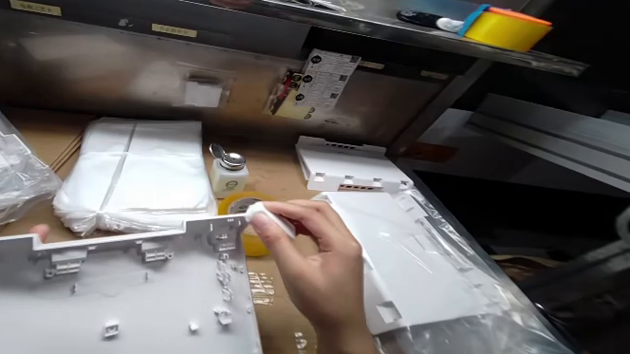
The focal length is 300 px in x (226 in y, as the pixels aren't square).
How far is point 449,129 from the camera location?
96.8 centimetres

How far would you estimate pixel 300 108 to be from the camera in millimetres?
628

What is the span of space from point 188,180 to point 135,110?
0.27 meters

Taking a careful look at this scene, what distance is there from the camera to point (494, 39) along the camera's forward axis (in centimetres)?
45.1

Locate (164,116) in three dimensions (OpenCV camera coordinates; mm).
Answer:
(-319, -165, 568)

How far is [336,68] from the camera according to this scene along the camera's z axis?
1.816ft

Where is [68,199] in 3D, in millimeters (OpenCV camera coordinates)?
(-330, 48, 356)

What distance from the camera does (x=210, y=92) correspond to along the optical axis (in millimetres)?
528

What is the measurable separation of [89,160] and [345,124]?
1.787ft

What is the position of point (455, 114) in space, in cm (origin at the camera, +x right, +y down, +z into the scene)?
(38.9, -24.4, 93.5)

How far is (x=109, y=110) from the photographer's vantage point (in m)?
0.53

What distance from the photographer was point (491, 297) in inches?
19.88

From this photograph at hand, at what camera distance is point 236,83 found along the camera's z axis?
1.815 feet

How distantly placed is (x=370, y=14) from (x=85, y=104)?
60.5 centimetres

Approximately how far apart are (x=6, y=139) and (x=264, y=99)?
17.96 inches

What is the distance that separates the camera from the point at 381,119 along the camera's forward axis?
2.477ft
